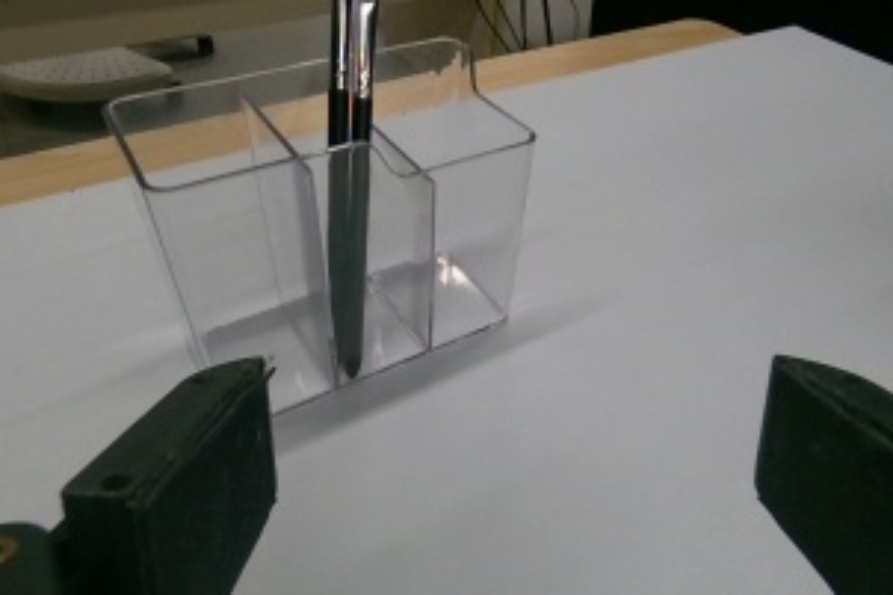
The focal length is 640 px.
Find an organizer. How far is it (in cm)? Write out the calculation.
Pixel: (220, 140)
Endpoints: (168, 267), (531, 130)
Size in the image = sqrt((531 - 168)^2 + (267 - 130)^2) = 388 px
Actual size: about 12.8 cm
Depth = focal length * actual size / size in the image = 640 * 12.8 / 388 = 21.1 cm
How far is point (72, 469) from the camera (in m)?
0.221
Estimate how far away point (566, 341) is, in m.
0.275
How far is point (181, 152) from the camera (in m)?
0.210
